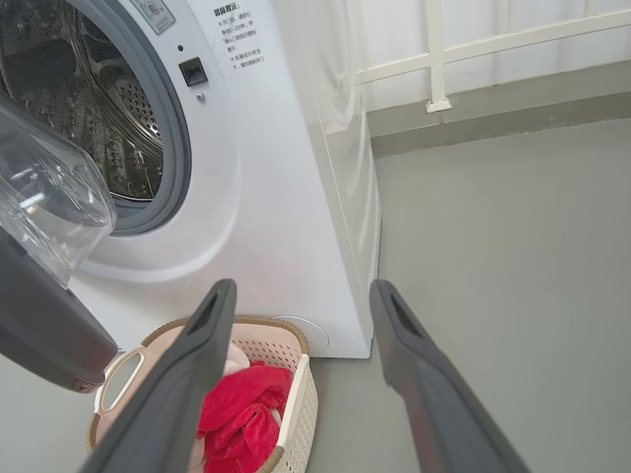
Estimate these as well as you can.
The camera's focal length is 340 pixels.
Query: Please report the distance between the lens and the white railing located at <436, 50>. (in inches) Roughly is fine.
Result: 44
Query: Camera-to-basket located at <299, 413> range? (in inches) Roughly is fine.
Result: 15
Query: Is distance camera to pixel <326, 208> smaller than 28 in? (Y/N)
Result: Y
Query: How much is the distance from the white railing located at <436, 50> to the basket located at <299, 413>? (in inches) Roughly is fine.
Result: 45
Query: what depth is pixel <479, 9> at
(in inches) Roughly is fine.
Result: 43
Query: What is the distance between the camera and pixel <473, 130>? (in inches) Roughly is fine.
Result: 43
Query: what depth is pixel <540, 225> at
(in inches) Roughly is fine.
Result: 29
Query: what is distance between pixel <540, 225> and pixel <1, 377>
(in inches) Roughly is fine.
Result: 54
